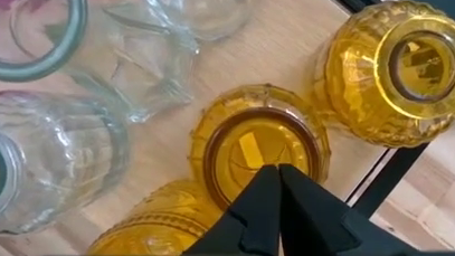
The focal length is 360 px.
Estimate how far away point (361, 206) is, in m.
0.19
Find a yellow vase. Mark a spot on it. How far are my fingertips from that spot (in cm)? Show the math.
Where the fingertips would meet: pixel (282, 179), depth ≈ 10.9 cm
Yellow vase: pixel (395, 74), depth ≈ 12.7 cm
Ahead = object depth - fingertip depth = 12.7 - 10.9 = 1.8 cm
Right of the fingertips ≈ 4.1 cm
Down from the fingertips ≈ -3.4 cm
Straight-line distance = √(ahead² + right² + down²) = √(1.8² + 4.1² + (-3.4)²) = 5.6 cm
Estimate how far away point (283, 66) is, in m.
0.22
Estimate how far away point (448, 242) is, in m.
0.37
